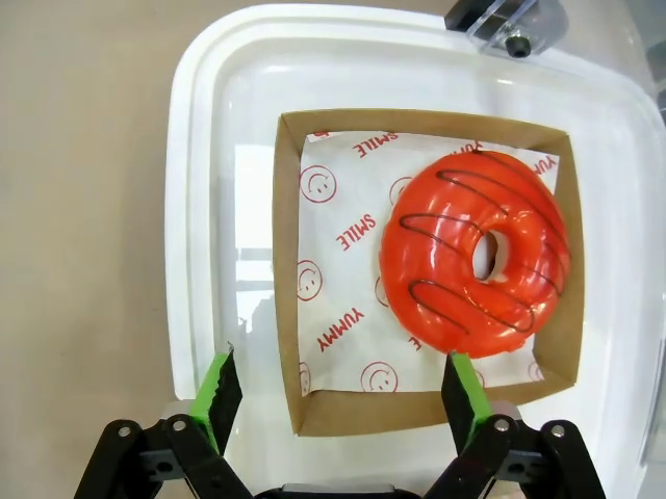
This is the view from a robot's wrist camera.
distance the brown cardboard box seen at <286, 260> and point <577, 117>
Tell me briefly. Straight line: 193 millimeters.
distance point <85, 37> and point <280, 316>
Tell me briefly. Straight line: 199 millimeters.
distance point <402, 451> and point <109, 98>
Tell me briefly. Straight line: 242 millimeters.
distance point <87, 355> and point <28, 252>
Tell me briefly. Straight line: 67 millimeters.
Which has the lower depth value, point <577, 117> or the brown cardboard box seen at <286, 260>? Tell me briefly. The brown cardboard box seen at <286, 260> is closest.
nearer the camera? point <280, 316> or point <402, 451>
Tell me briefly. Closer: point <280, 316>
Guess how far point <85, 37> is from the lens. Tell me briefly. Looks like 161 millimeters.
